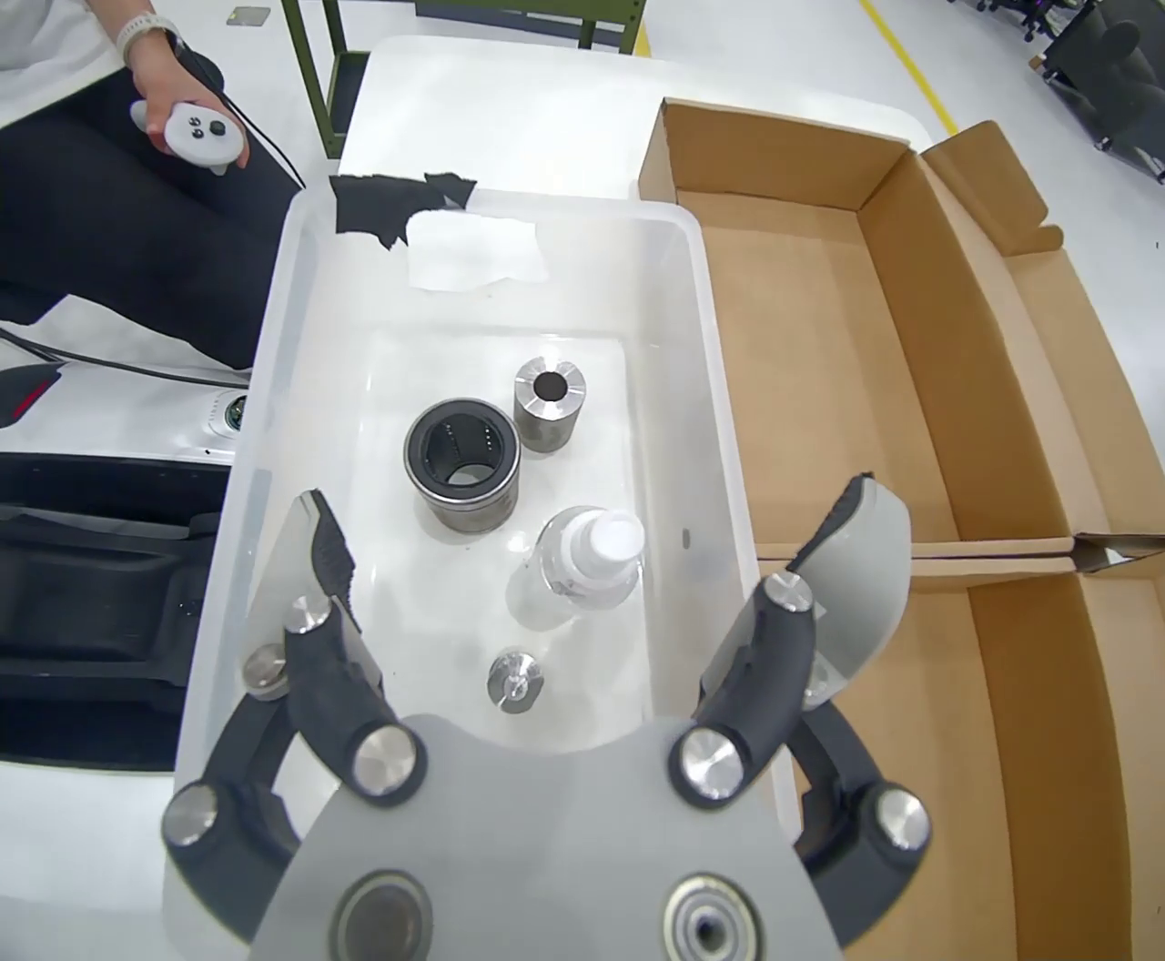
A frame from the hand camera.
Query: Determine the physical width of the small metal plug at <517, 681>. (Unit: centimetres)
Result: 2.3 centimetres.
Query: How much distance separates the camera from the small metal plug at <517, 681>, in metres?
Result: 0.183 metres.
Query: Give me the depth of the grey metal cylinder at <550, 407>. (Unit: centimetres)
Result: 22.4 centimetres.
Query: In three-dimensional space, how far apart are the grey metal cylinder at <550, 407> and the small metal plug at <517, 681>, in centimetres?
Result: 12.8 centimetres.
